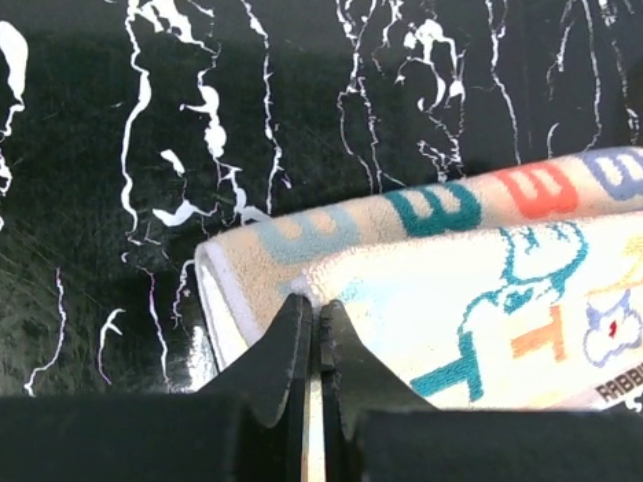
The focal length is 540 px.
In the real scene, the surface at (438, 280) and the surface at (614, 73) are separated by 24.1 cm, point to point.
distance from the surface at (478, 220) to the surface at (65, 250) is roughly 15.8 cm
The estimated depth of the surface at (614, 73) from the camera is 32.3 cm.
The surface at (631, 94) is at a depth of 32.9 cm.
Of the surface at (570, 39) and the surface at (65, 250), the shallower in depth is the surface at (65, 250).
